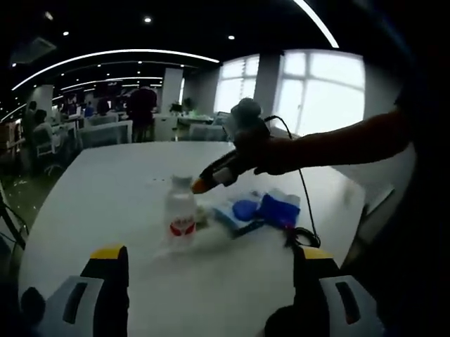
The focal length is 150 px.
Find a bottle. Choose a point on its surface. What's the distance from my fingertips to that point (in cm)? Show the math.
Where the fingertips would meet: pixel (217, 234), depth ≈ 12.4 cm
Bottle: pixel (180, 201), depth ≈ 23.5 cm
Ahead = object depth − fingertip depth = 23.5 − 12.4 = 11.1 cm
Right of the fingertips ≈ -6.3 cm
Down from the fingertips ≈ -1.0 cm
Distance = √(ahead² + right² + down²) = √(11.1² + (-6.3)² + (-1.0)²) = 12.8 cm
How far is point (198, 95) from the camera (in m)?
4.900
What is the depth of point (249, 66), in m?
2.819
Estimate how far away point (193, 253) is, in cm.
29.0
